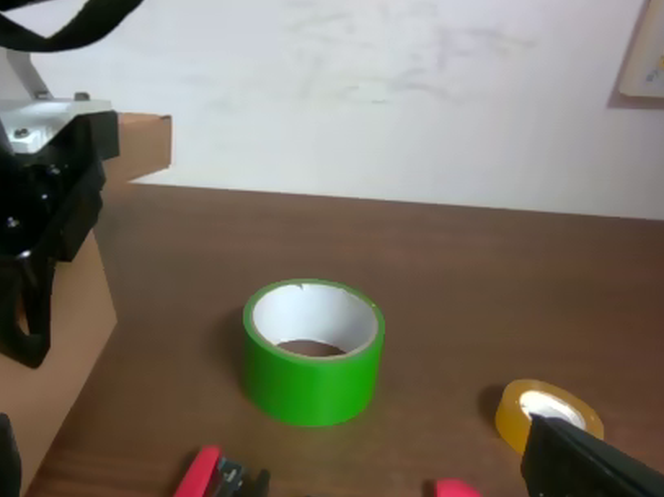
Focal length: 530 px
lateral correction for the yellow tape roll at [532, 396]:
right
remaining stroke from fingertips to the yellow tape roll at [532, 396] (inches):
7.4
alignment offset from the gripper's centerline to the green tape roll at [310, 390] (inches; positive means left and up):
(-0.7, -5.1)
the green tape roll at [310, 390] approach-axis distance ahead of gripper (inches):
6.7
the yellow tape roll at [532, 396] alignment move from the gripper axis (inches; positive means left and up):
(-6.2, -5.8)
